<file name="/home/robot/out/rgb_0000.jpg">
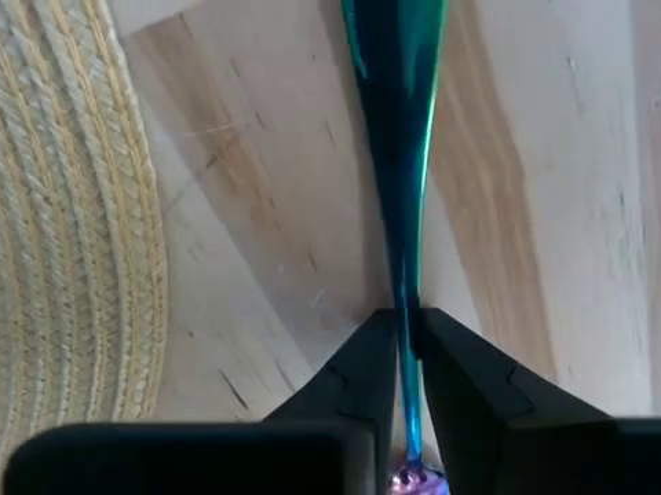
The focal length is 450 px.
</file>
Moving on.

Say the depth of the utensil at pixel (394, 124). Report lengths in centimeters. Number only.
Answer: 8.2
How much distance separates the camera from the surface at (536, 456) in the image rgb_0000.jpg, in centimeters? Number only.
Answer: 4.6
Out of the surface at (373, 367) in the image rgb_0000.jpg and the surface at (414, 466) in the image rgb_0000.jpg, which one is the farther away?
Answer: surface at (414, 466) in the image rgb_0000.jpg
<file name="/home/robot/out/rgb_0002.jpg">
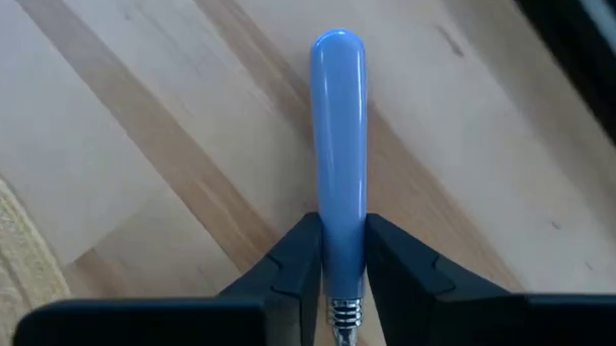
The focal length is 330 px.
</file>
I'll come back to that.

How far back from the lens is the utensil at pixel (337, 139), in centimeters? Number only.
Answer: 8.9
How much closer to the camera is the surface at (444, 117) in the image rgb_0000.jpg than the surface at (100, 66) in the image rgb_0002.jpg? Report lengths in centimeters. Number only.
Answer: 2.0
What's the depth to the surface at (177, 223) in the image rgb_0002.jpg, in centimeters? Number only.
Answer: 10.5
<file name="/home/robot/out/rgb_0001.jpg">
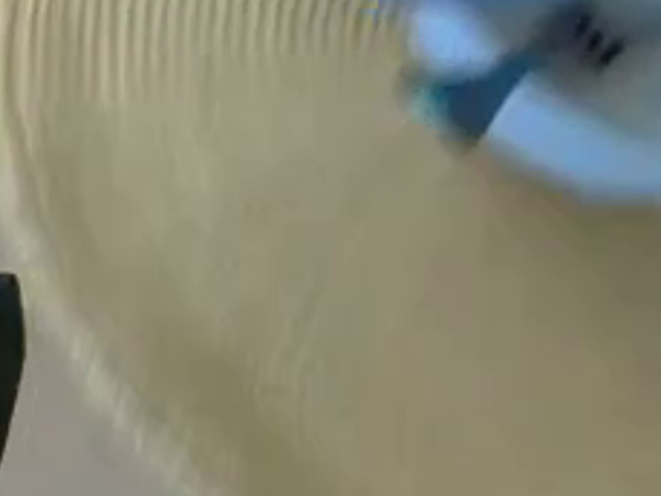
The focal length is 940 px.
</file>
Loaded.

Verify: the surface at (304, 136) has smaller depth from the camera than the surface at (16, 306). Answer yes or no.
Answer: No.
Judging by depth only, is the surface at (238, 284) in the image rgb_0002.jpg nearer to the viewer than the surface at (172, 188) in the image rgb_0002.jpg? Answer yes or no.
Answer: Yes.
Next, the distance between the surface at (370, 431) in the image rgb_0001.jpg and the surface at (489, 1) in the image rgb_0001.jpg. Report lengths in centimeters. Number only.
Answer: 12.8
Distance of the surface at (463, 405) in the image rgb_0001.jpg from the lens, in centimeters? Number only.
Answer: 29.1
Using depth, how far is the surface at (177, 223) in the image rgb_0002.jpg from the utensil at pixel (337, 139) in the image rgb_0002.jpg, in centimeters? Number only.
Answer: 5.8
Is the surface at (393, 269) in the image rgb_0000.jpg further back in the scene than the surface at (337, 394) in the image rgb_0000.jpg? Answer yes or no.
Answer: Yes.
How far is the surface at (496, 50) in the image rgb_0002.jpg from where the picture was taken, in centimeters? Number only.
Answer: 11.5
